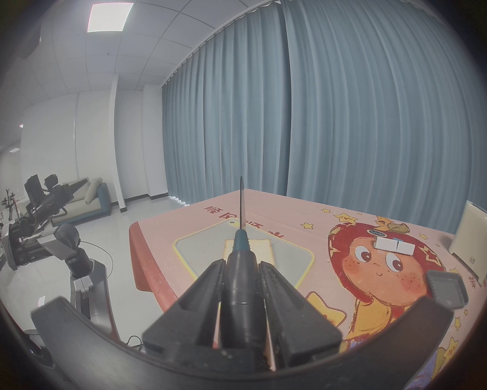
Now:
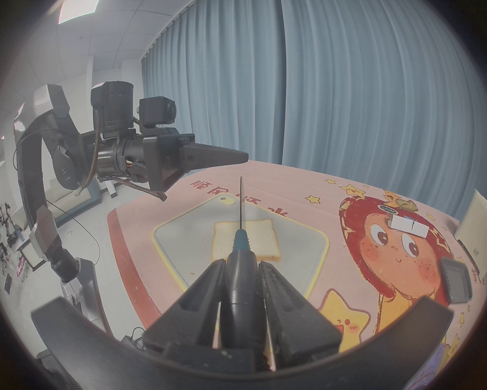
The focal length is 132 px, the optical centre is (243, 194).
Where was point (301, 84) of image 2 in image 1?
[304, 121]
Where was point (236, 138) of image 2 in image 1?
[245, 170]
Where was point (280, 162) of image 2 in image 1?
[284, 193]
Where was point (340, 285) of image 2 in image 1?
[321, 290]
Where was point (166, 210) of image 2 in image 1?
[185, 227]
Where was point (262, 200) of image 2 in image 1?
[264, 225]
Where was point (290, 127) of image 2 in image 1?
[294, 160]
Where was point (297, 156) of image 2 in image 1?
[300, 187]
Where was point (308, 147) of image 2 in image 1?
[311, 178]
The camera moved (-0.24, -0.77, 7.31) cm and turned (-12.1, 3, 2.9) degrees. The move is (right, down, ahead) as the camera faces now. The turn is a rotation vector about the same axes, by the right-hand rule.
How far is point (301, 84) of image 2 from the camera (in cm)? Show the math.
Match in image 1: (304, 121)
Lens distortion: too large to triangulate
Estimated depth ≈ 70.1 cm
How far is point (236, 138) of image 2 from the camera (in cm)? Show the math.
Match in image 1: (245, 170)
Lens distortion: small
Corrected for the turn = (245, 170) rotated by (12.1, -3, -2.9) degrees = (236, 140)
Parallax in y = 140 − 138 = 2 px, too small to triangulate
Estimated depth ≈ 121.0 cm
